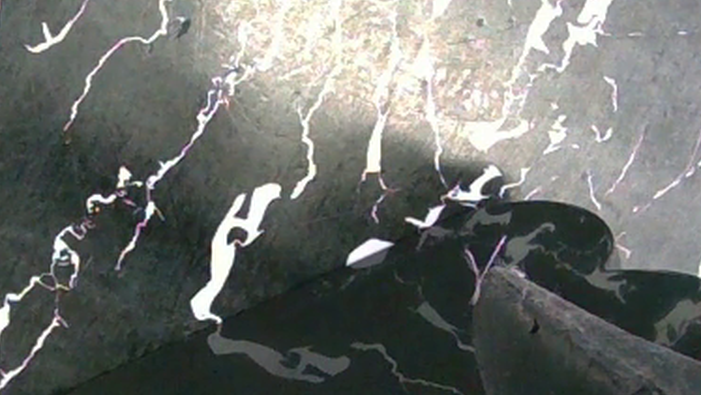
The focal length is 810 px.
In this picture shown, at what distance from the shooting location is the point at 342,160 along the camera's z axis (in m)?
0.267

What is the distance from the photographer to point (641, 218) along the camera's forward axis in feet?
1.017

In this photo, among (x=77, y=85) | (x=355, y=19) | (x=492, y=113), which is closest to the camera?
(x=77, y=85)

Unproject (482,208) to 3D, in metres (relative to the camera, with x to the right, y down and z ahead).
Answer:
(0.045, 0.004, 0.289)

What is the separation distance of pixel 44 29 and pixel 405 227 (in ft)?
0.442

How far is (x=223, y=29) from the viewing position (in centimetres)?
24.2

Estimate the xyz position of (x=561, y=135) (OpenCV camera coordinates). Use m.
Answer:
(0.071, -0.021, 0.289)

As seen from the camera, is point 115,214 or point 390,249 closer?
point 115,214

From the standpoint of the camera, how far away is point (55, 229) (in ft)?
0.804

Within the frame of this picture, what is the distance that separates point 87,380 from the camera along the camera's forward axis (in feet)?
0.868

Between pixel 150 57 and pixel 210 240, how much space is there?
6.3 cm

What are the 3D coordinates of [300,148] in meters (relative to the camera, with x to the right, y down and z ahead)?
(-0.017, -0.016, 0.262)

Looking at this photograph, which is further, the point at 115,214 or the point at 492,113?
the point at 492,113

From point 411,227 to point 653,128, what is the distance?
93mm

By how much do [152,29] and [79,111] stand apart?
0.109 feet

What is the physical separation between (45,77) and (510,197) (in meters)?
0.161

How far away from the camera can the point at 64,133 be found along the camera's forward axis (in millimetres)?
237

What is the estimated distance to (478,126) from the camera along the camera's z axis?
278mm

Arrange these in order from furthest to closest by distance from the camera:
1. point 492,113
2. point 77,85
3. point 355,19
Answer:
point 492,113, point 355,19, point 77,85

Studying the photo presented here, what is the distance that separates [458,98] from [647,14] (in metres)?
0.071

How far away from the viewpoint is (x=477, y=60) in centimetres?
27.1

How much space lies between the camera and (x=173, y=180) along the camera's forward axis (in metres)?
0.252

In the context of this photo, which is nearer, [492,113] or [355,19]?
[355,19]
